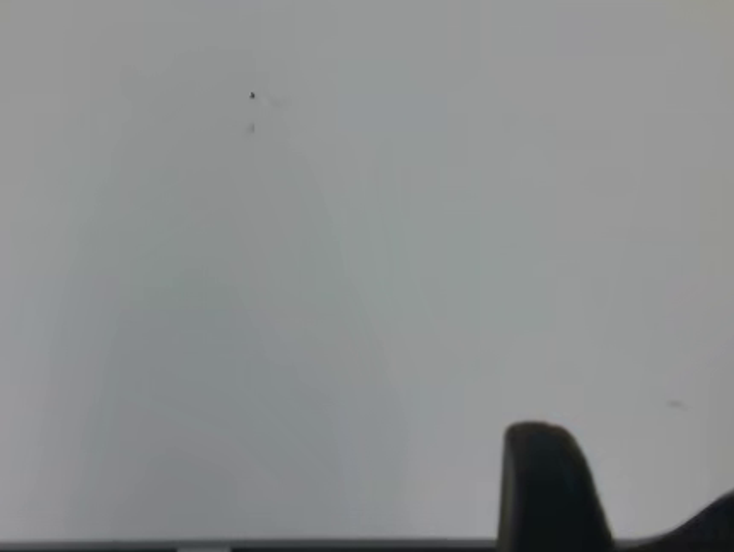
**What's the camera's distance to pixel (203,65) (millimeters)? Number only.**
570

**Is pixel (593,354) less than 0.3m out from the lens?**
no

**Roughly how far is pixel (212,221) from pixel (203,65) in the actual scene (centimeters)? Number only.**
9.6

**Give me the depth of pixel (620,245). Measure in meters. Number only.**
0.530

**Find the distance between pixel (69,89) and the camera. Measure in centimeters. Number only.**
56.2

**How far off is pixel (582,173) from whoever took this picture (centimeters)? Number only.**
54.7

